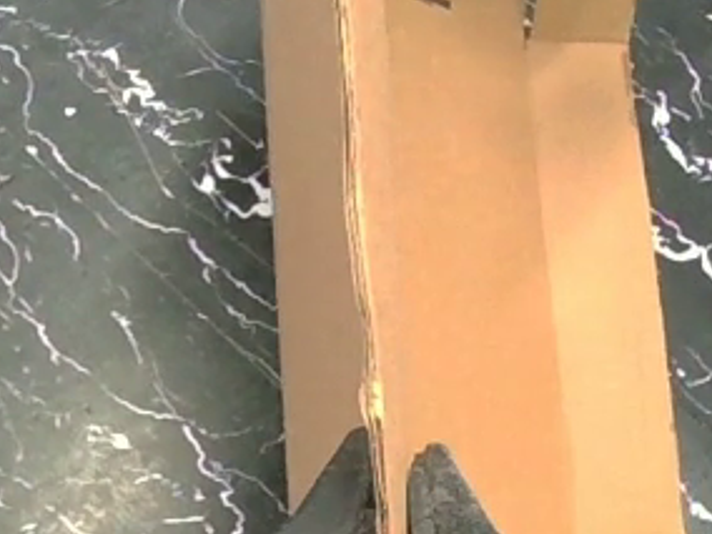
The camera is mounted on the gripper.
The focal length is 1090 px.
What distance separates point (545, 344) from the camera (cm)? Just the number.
50.8
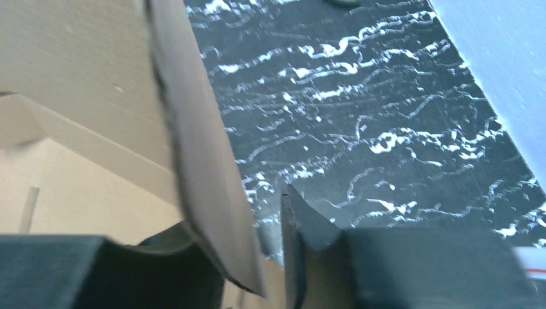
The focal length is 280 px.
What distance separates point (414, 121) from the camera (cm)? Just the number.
40.3
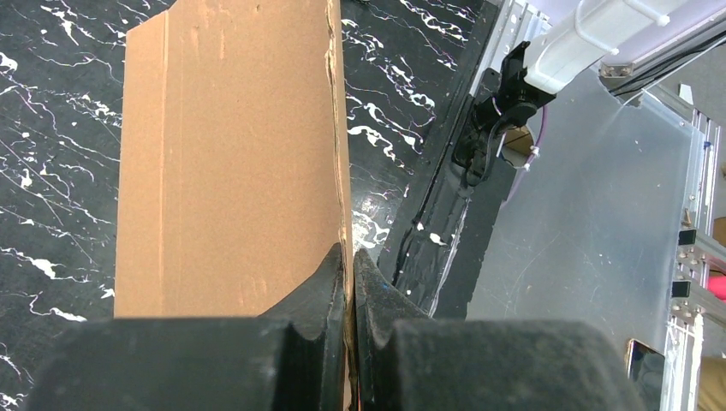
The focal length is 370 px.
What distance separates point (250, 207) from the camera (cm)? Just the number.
17.0
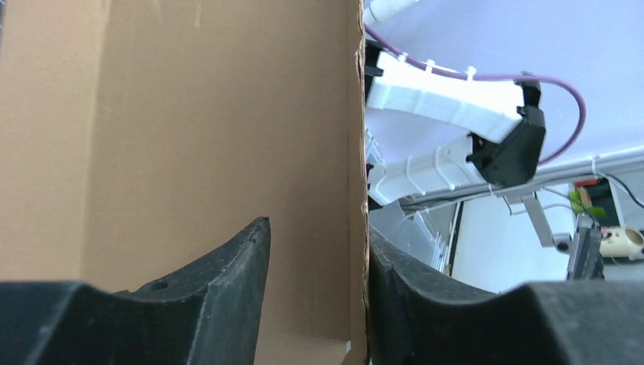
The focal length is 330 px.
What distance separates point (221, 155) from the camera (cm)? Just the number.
17.8
